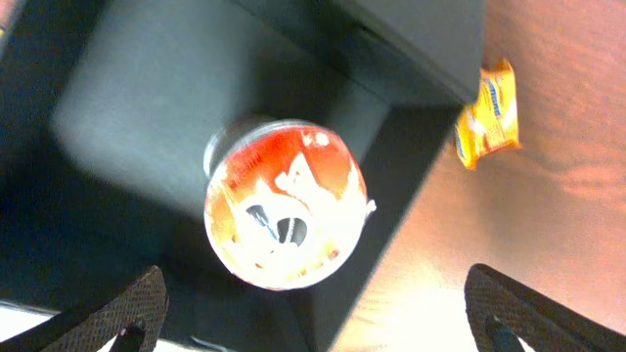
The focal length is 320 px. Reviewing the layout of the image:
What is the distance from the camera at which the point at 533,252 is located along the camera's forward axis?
1.117 ft

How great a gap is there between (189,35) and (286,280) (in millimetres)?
160

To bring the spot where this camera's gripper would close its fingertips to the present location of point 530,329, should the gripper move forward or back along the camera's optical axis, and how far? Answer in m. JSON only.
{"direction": "back", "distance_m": 0.027}

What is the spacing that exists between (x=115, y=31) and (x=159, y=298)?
16.8cm

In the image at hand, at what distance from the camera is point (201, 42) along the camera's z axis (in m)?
0.201

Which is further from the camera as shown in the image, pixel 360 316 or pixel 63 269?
pixel 360 316

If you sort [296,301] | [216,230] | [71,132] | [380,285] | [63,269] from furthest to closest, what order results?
[380,285] > [296,301] > [71,132] > [63,269] > [216,230]

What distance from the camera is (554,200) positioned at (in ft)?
1.097

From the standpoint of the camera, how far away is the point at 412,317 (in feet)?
0.998

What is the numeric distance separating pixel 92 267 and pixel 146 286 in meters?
0.124

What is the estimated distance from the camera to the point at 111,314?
0.231 ft

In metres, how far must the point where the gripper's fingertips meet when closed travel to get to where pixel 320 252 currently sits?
0.042

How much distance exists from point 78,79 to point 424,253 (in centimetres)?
29.6

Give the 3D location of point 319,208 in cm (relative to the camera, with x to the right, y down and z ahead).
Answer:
(0.4, 1.4, 13.2)

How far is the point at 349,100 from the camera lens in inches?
9.41

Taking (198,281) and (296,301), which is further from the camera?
(296,301)

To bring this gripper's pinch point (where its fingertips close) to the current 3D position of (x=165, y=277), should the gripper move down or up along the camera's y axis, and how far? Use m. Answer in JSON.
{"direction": "down", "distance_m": 0.030}

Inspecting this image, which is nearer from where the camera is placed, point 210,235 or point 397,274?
point 210,235

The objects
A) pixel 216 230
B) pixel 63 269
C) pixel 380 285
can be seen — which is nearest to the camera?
pixel 216 230

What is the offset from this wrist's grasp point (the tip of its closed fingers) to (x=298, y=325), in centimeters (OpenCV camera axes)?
(-0.8, 7.1, 12.8)

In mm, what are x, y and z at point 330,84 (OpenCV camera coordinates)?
(15, -66, 232)

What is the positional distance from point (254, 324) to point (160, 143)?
0.426 ft

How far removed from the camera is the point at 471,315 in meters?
0.091

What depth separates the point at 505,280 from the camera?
8.0 centimetres

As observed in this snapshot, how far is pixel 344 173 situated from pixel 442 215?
194 mm

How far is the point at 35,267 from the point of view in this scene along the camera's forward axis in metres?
0.155

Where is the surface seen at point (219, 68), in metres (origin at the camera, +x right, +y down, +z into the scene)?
(-0.059, -0.069, 0.207)
